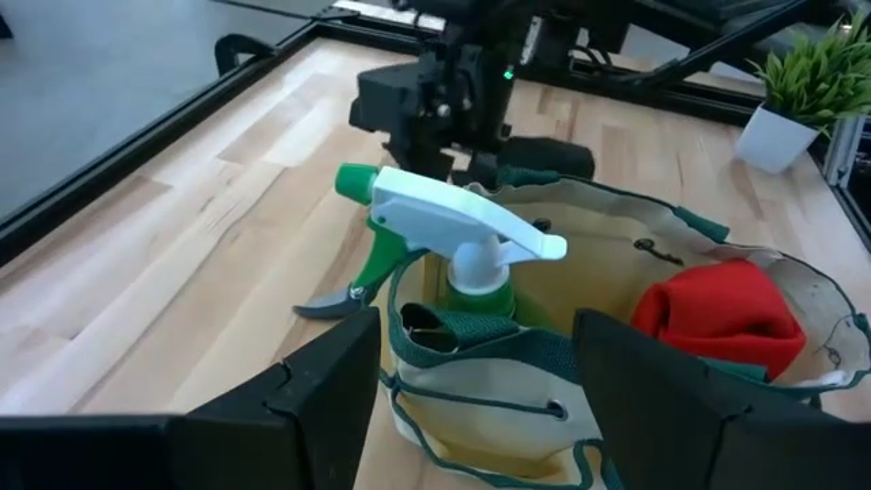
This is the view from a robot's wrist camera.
The gripper, to aim squarely at the bag @ <479, 374>, must move in the image down.
The distance separating the green-and-white spray bottle @ <430, 215> from the fingertips is 2.8 inches.
Ignoring sideways offset, the bag @ <479, 374> is ahead of the fingertips along the tool axis by 2.1 inches.
